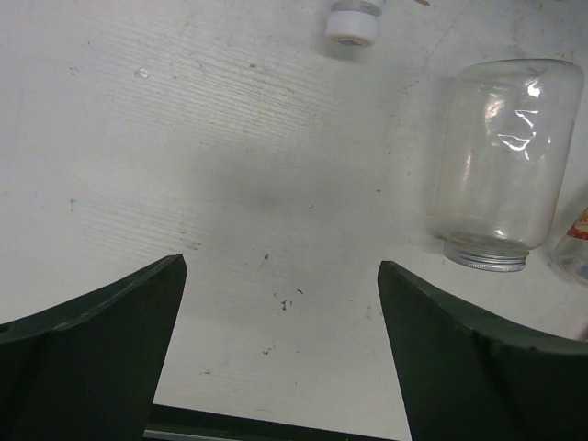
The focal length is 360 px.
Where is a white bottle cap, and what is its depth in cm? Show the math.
Position in the image: (354, 23)
Edges: (327, 26), (377, 30)
Size in pixels = √((377 - 327)² + (30 - 26)²) = 50 px
Physical size ≈ 3.1 cm
Distance = focal length × physical size / size in pixels = 360 × 3.1 / 50 = 22.3 cm
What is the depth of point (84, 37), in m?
0.220
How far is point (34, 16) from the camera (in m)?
0.214
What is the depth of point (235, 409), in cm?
29.9
